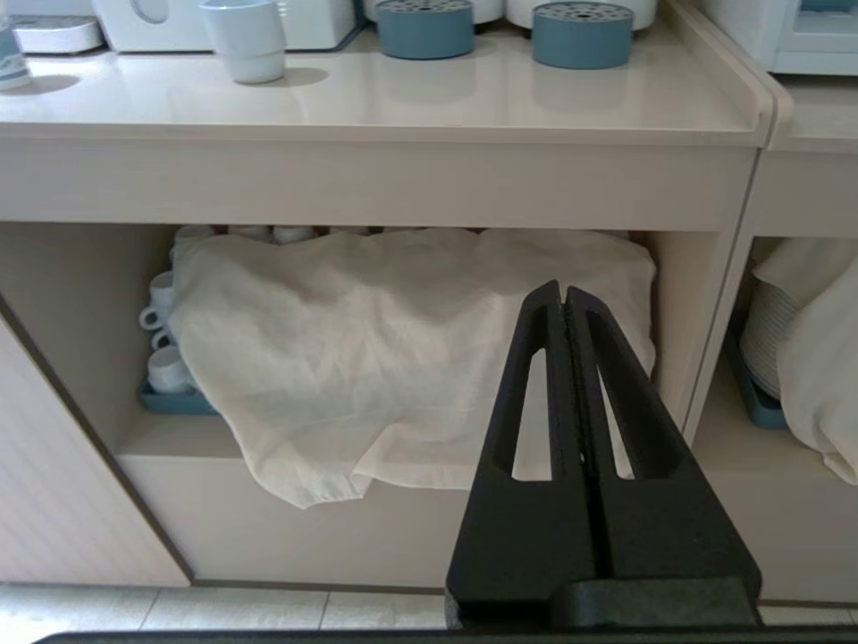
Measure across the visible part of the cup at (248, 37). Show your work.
True size ~ 7.4 cm
Edges: (212, 47), (283, 29)
Apparent size = sqrt((283 - 212)**2 + (47 - 29)**2) = 73 px
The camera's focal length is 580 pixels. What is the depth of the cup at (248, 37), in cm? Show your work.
Depth = focal length * true size / apparent size = 580 * 7.4 / 73 = 58.8 cm
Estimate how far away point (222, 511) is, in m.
0.941
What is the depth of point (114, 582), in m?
1.083
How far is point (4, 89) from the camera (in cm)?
61.0
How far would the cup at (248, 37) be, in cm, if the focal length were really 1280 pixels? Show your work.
Depth = focal length * true size / apparent size = 1280 * 7.4 / 73 = 129.8 cm
